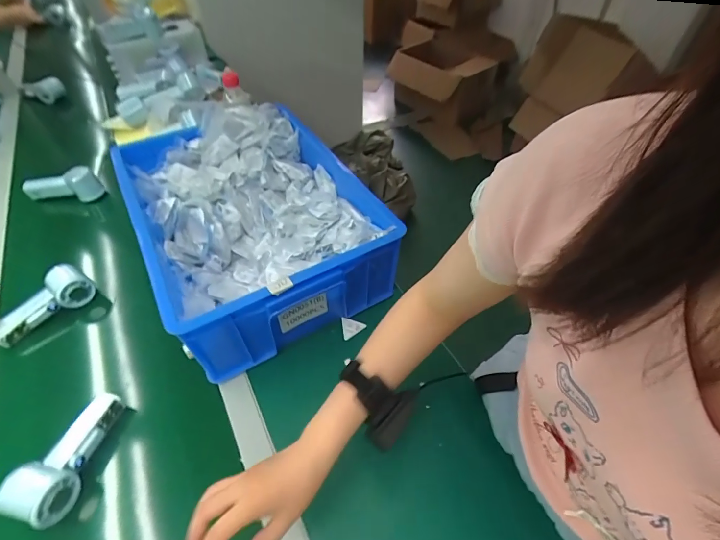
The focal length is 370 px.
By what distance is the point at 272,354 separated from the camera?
57.3 cm

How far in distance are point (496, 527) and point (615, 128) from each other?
44.5 cm

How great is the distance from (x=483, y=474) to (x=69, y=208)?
0.99 m

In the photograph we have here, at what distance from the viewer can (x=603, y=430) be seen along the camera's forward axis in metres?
0.21

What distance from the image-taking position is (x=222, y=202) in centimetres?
64.0

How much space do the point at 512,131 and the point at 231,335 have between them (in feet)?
8.44

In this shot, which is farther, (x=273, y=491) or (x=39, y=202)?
(x=39, y=202)

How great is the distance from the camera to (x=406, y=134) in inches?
95.33

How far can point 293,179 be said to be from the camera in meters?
0.70

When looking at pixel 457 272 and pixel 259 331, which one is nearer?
pixel 457 272

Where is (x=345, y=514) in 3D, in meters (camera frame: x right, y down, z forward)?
(-0.018, 0.295, 0.443)

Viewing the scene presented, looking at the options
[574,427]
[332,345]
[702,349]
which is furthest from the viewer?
[332,345]

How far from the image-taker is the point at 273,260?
0.60 meters

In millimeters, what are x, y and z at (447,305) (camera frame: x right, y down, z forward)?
(88, 35, 370)

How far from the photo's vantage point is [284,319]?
55.0cm

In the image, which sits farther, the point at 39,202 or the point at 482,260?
the point at 39,202

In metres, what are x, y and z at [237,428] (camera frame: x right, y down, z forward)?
(-0.173, 0.225, 0.520)

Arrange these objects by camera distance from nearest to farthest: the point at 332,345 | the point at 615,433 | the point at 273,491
the point at 615,433 < the point at 273,491 < the point at 332,345

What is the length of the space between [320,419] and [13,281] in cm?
95.6

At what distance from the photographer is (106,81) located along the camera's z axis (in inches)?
40.67

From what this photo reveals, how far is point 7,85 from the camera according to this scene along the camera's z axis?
3.554 ft

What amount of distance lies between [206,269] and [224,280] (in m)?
0.04

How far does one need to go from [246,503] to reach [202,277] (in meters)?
0.37
